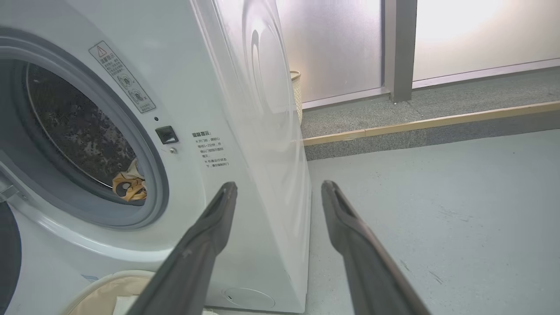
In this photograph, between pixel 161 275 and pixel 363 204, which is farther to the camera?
pixel 363 204

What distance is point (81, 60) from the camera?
238 millimetres

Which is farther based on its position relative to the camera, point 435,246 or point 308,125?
point 308,125

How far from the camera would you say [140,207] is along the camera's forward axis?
44.3 cm

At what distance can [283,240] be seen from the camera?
374mm

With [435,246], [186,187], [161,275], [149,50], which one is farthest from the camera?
[435,246]

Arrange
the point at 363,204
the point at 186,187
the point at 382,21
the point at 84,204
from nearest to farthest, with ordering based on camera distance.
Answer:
1. the point at 186,187
2. the point at 84,204
3. the point at 363,204
4. the point at 382,21

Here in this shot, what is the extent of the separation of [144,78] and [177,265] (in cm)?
22.9

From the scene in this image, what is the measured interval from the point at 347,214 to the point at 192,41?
20.1cm

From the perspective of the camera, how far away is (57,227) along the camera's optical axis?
450 millimetres

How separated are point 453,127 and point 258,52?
89.8 cm

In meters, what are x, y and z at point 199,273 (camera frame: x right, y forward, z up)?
(-0.024, 0.066, -0.036)

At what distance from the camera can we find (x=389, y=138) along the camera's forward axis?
0.919 m

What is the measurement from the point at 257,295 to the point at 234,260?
0.401 feet

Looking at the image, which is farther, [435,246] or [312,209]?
[312,209]

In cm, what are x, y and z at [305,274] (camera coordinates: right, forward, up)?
(6.9, 53.3, -29.4)

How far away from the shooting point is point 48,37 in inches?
8.97

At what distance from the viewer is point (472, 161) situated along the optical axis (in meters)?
0.764

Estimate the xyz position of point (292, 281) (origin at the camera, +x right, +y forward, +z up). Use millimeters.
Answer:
(28, 402, -233)

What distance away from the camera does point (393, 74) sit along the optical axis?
98.5 centimetres

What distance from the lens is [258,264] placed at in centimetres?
37.4

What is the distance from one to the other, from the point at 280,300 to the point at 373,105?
3.195ft

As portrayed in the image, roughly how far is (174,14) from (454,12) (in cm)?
122.6
